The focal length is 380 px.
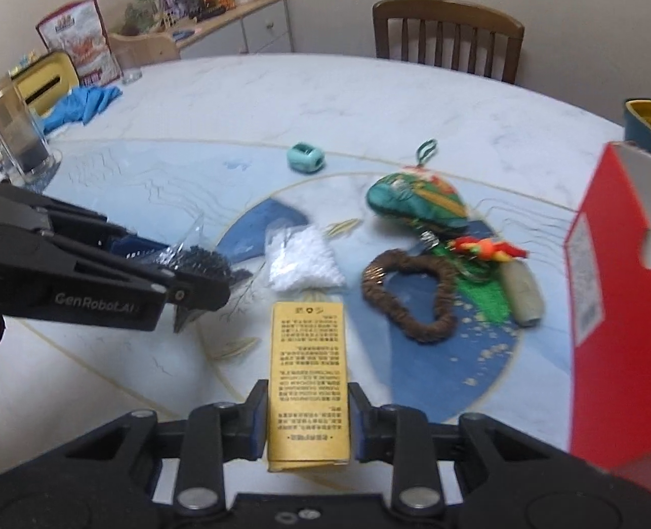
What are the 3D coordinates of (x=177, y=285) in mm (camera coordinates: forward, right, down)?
(164, -67, 9)

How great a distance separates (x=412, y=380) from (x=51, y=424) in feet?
0.878

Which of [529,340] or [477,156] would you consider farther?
[477,156]

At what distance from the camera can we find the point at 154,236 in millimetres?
330

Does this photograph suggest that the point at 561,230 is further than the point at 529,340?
Yes

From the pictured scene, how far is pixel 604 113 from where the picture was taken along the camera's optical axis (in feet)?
3.157

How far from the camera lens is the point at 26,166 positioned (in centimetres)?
44.1

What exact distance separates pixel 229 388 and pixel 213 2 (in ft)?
3.859

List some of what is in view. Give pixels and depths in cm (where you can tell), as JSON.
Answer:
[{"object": "glass", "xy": [20, 134]}, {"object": "bead bag", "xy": [202, 263]}, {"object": "green pouch", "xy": [420, 202], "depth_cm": 27.6}, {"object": "open red box", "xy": [622, 321], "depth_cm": 16.1}, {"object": "grey-green tube", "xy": [524, 293], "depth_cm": 23.9}, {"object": "wooden chair", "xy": [449, 14], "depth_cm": 90.8}]

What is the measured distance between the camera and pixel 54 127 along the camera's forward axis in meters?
0.578

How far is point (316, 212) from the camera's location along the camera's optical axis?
330mm

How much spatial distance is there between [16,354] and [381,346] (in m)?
0.324

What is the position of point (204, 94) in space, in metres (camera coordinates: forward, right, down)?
(0.541, -0.190, -0.276)

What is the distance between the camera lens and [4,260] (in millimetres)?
92

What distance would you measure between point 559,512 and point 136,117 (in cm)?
66.0

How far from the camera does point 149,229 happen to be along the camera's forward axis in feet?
1.110

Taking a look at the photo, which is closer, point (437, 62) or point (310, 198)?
point (310, 198)

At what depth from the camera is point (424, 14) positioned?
3.052 feet
